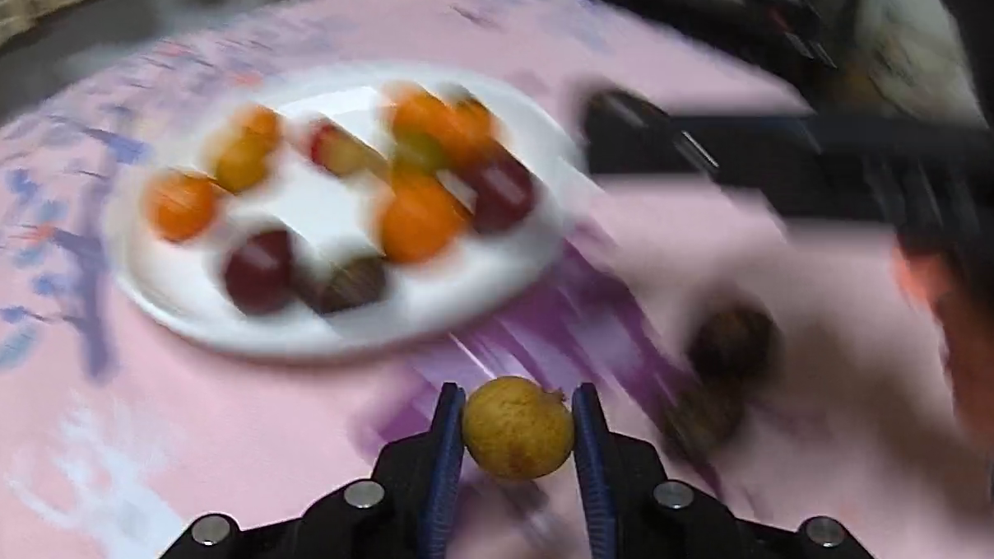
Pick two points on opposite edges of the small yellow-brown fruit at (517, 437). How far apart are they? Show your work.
Physical span: about 2.5 cm
Endpoints: (515, 376), (520, 482)
Apparent span = sqrt((520 - 515)^2 + (482 - 376)^2) = 106 px
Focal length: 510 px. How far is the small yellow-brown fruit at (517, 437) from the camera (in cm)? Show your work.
Distance from the camera = focal length * physical span / apparent span = 510 * 2.5 / 106 = 12.0 cm
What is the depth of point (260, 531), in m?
0.07
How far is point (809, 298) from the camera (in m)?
0.23
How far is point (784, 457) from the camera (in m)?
0.17
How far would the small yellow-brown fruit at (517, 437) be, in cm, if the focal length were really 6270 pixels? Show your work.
Distance from the camera = focal length * physical span / apparent span = 6270 * 2.5 / 106 = 147.9 cm
